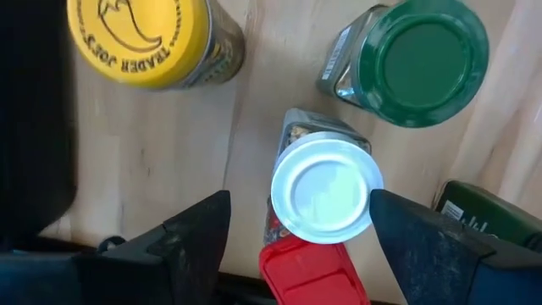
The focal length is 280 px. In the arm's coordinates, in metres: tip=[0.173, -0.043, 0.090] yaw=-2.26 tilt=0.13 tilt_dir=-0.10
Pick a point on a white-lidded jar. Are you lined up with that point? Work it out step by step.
White-lidded jar: at (326, 188)
Going straight down, the gripper lands at: (298, 203)
Gap right in the picture ~ 0.009 m
Gap up in the picture ~ 0.009 m
Picture right, in the arm's axes = (cos(yaw), sin(yaw)) = (cos(-2.26), sin(-2.26)) = (-0.636, -0.772)
Picture up, in the arm's axes = (-sin(yaw), cos(yaw)) = (0.772, -0.636)
Move = gap right * picture right + gap up * picture up = 0.009 * (-0.636, -0.772) + 0.009 * (0.772, -0.636) = (0.001, -0.013) m
Target = tip + move = (0.173, -0.043) + (0.001, -0.013) = (0.174, -0.056) m
Length of the move = sqrt(0.001**2 + (-0.013)**2) = 0.013 m
Lined up (within 0.02 m)? 0.013 < 0.02, so yes
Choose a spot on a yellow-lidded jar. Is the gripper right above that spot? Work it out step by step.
Yellow-lidded jar: at (139, 38)
Going straight down, the gripper lands at: (298, 203)
Gap right in the picture ~ -0.052 m
Gap up in the picture ~ 0.060 m
Picture right, in the arm's axes = (cos(yaw), sin(yaw)) = (cos(-2.26), sin(-2.26)) = (-0.636, -0.772)
Picture up, in the arm's axes = (-sin(yaw), cos(yaw)) = (0.772, -0.636)
Move = gap right * picture right + gap up * picture up = -0.052 * (-0.636, -0.772) + 0.060 * (0.772, -0.636) = (0.079, 0.002) m
Target = tip + move = (0.173, -0.043) + (0.079, 0.002) = (0.252, -0.041) m
Length of the move = sqrt(0.079**2 + 0.002**2) = 0.079 m
Lined up (within 0.02 m)? 0.079 >= 0.02, so no
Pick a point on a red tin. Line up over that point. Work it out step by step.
Red tin: at (313, 271)
Going straight down, the gripper lands at: (298, 203)
Gap right in the picture ~ 0.008 m
Gap up in the picture ~ -0.040 m
Picture right, in the arm's axes = (cos(yaw), sin(yaw)) = (cos(-2.26), sin(-2.26)) = (-0.636, -0.772)
Picture up, in the arm's axes = (-sin(yaw), cos(yaw)) = (0.772, -0.636)
Move = gap right * picture right + gap up * picture up = 0.008 * (-0.636, -0.772) + (-0.040) * (0.772, -0.636) = (-0.036, 0.019) m
Target = tip + move = (0.173, -0.043) + (-0.036, 0.019) = (0.137, -0.024) m
Length of the move = sqrt((-0.036)**2 + 0.019**2) = 0.041 m
Already lined up (within 0.02 m)? 0.041 >= 0.02, so no
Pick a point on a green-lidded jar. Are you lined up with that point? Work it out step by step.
Green-lidded jar: at (421, 58)
Going straight down, the gripper lands at: (298, 203)
Gap right in the picture ~ 0.037 m
Gap up in the picture ~ 0.054 m
Picture right, in the arm's axes = (cos(yaw), sin(yaw)) = (cos(-2.26), sin(-2.26)) = (-0.636, -0.772)
Picture up, in the arm's axes = (-sin(yaw), cos(yaw)) = (0.772, -0.636)
Move = gap right * picture right + gap up * picture up = 0.037 * (-0.636, -0.772) + 0.054 * (0.772, -0.636) = (0.018, -0.063) m
Target = tip + move = (0.173, -0.043) + (0.018, -0.063) = (0.191, -0.106) m
Length of the move = sqrt(0.018**2 + (-0.063)**2) = 0.066 m
Lined up (within 0.02 m)? 0.066 >= 0.02, so no
